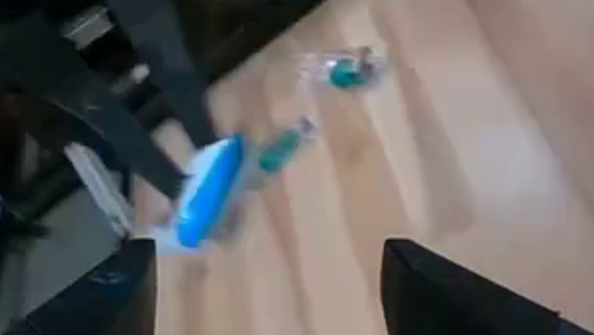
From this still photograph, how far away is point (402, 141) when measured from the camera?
1.509ft

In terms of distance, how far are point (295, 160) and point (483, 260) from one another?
0.622 ft

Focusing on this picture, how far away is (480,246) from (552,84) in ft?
0.361

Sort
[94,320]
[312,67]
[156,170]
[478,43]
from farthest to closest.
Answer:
[312,67] → [478,43] → [156,170] → [94,320]

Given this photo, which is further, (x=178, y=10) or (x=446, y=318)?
(x=178, y=10)

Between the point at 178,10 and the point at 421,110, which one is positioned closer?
the point at 178,10

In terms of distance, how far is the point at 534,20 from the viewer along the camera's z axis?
1.437 ft

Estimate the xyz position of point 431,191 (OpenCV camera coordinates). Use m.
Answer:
(0.086, 0.016, 0.425)

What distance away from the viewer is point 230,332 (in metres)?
0.476

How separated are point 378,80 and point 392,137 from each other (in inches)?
2.30

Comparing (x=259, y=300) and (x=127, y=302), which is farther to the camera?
(x=259, y=300)

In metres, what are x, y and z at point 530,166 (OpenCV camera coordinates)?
(0.136, -0.001, 0.390)

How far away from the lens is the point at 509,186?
1.285 feet

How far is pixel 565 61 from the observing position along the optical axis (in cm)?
40.9

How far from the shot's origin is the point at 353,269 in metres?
0.434

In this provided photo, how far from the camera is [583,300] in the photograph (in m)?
0.337

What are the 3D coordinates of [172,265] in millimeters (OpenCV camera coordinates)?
(-112, 88, 559)

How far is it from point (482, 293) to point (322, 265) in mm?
366

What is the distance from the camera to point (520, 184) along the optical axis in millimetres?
388

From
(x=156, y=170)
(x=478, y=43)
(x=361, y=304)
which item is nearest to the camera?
(x=156, y=170)

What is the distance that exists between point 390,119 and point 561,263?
0.168 m

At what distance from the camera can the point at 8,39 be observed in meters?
0.189

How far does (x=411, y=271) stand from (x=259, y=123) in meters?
0.483
